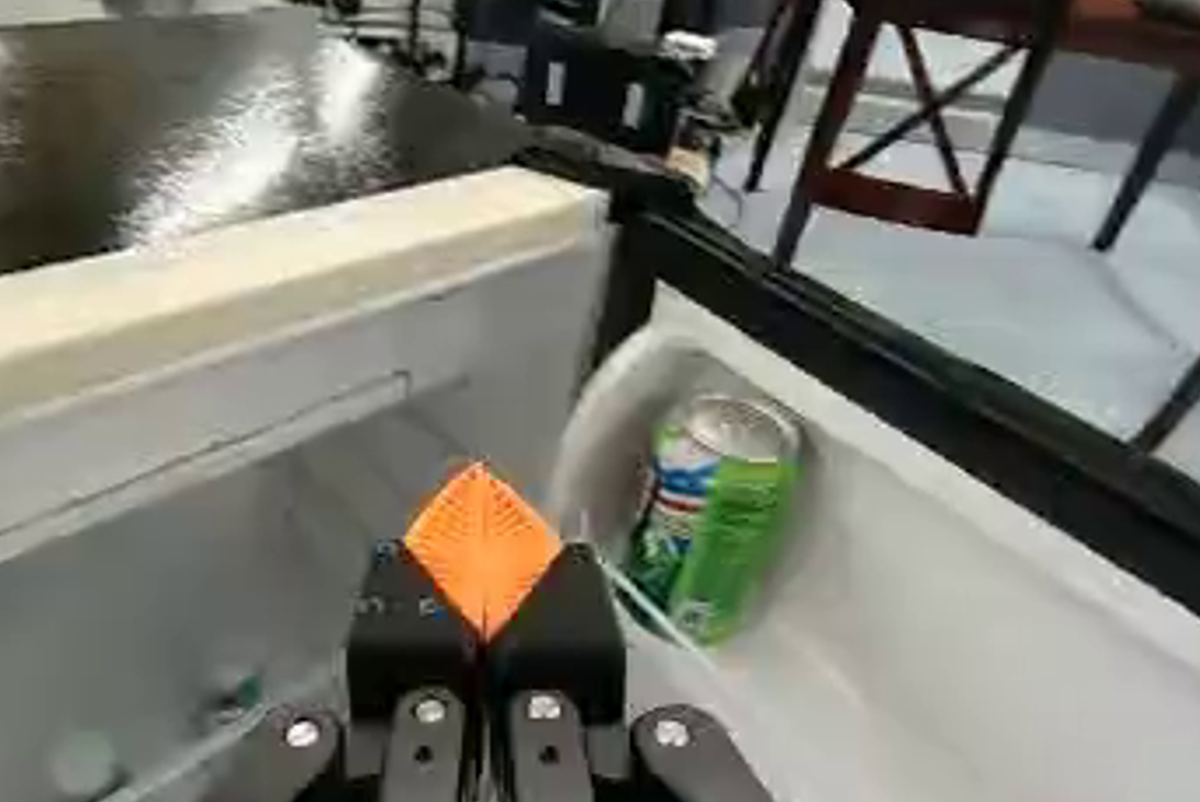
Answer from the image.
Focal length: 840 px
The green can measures 58 mm across.
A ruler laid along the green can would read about 114 mm.
